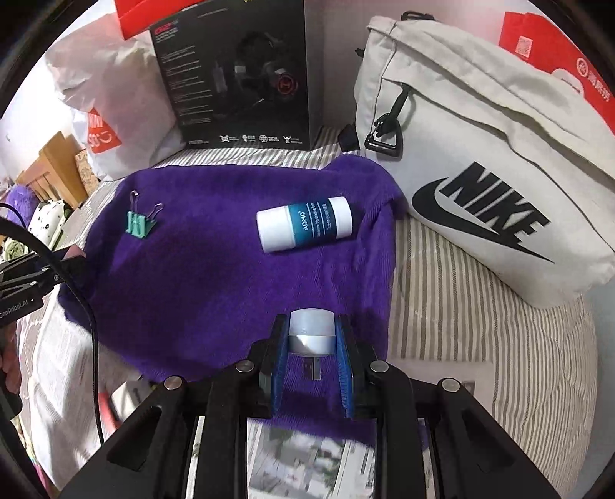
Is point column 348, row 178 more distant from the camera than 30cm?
Nope
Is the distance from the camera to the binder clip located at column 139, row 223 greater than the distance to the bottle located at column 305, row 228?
Yep
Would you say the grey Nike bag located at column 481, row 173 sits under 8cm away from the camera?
Nope
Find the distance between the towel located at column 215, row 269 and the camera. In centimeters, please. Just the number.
20.0
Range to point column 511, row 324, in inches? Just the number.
6.4
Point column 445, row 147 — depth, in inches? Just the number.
5.8
